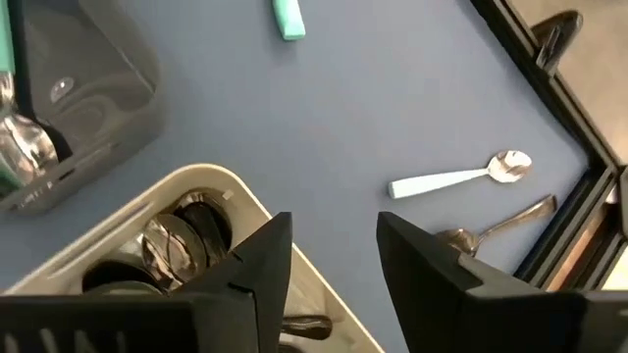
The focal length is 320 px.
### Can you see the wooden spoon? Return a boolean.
False

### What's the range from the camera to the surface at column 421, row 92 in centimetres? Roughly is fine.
Approx. 29 centimeters

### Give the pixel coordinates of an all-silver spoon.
column 500, row 225

